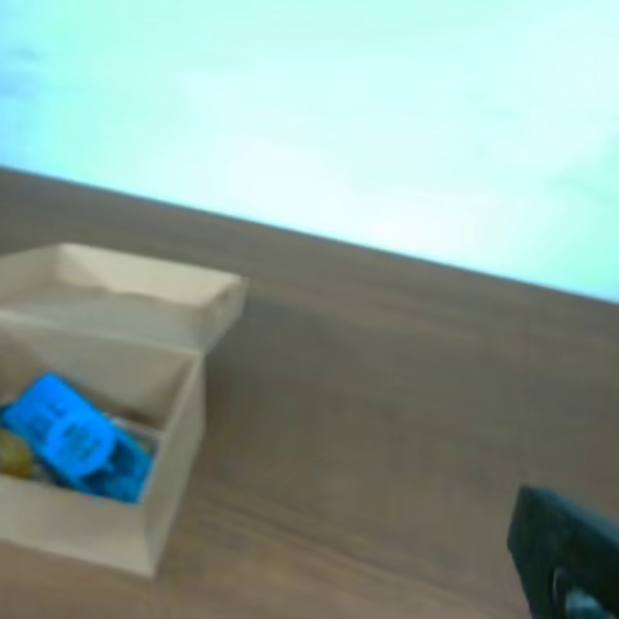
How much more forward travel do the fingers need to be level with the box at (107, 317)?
about 0.356 m
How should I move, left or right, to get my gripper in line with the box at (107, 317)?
left
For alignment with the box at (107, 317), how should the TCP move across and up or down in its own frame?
left 0.123 m / down 0.134 m
